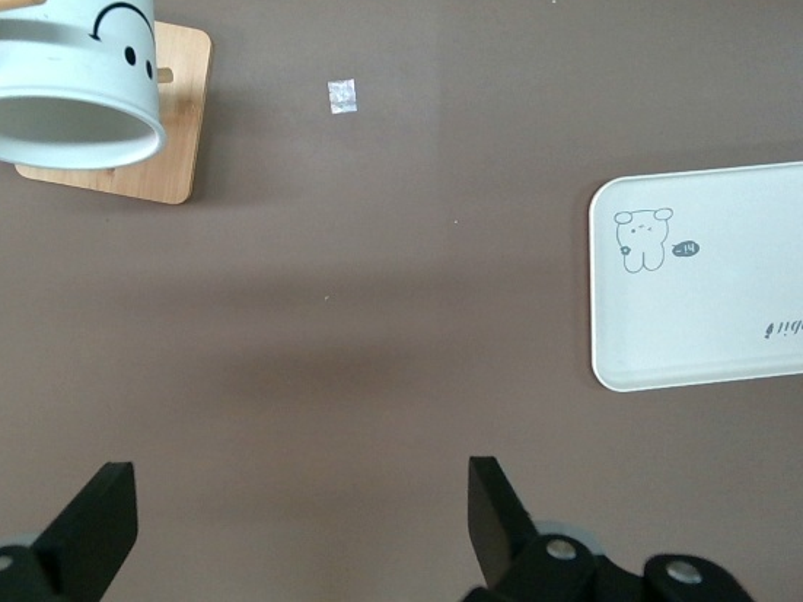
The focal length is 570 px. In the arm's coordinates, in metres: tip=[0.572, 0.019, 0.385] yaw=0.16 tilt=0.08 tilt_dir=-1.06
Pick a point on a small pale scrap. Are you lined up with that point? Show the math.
Small pale scrap: pixel (341, 91)
Going straight down, the gripper lands at: (319, 255)
Gap right in the picture ≈ 0.025 m
Gap up in the picture ≈ 0.156 m
Picture right, in the arm's axes = (cos(yaw), sin(yaw)) = (cos(0.16), sin(0.16)) = (0.987, 0.159)
Picture up, in the arm's axes = (-sin(yaw), cos(yaw)) = (-0.159, 0.987)
Move = gap right × picture right + gap up × picture up = 0.025 × (0.987, 0.159) + 0.156 × (-0.159, 0.987) = (0.000, 0.158) m
Target = tip + move = (0.572, 0.019) + (0.000, 0.158) = (0.572, 0.177) m
Distance to move = √(0.000² + 0.158²) = 0.158 m
Lined up (within 0.02 m)? 0.158 ≥ 0.02, so no
